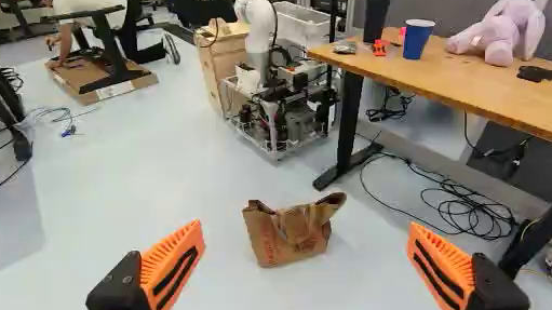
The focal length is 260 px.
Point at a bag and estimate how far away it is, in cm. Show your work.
Pixel: (290, 236)
Edge pixels: (248, 234), (331, 227)
Size in pixels = sqrt((331 - 248)^2 + (234 - 227)^2) = 83 px
Actual size: about 33.2 cm
Distance = focal length * actual size / size in pixels = 260 * 33.2 / 83 = 104.0 cm
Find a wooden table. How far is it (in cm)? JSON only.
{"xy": [441, 88], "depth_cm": 73.7}
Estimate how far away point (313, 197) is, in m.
1.360
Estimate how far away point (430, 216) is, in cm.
126.0
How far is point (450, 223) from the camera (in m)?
1.230
